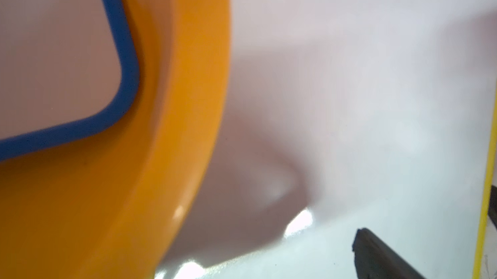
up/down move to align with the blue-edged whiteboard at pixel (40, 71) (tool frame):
6.5 cm up
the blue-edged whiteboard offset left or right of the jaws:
7.3 cm to the left
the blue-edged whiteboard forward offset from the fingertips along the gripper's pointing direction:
1.3 cm
